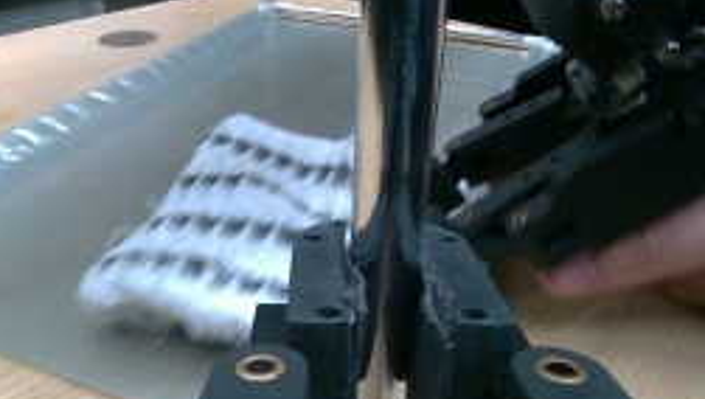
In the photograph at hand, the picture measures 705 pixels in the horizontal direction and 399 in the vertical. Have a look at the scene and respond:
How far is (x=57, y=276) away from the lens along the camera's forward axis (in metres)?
0.24

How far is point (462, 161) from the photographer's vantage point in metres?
0.27

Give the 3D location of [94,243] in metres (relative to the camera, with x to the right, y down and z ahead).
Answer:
(-0.118, 0.020, 0.270)

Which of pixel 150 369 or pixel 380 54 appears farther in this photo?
pixel 150 369

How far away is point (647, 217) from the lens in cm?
19.7

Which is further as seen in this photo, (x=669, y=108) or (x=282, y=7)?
(x=282, y=7)

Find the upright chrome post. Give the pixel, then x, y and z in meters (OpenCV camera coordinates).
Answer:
[400, 71], at (0.006, -0.016, 0.080)

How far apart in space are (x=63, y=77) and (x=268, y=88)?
159 mm

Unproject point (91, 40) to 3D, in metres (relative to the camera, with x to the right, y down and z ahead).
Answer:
(-0.242, -0.147, 0.558)

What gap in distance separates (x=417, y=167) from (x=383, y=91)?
0.01 meters

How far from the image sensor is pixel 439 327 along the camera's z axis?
8.1 centimetres

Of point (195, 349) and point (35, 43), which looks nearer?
point (195, 349)

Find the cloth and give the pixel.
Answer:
[228, 223]

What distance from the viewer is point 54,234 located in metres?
0.27

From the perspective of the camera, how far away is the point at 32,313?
0.732 feet

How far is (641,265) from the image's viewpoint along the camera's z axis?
0.21 metres

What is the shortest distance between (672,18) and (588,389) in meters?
0.16

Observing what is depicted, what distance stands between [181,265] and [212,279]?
0.01 metres

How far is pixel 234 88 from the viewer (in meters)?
0.47
